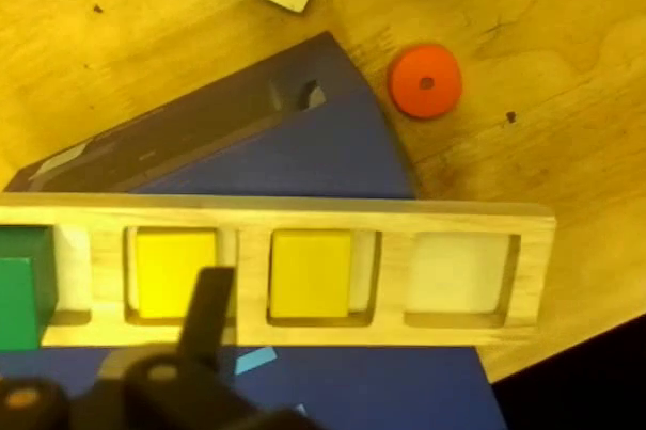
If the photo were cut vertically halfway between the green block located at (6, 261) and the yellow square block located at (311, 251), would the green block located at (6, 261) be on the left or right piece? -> left
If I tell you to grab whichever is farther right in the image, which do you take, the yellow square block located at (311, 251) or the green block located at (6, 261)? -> the yellow square block
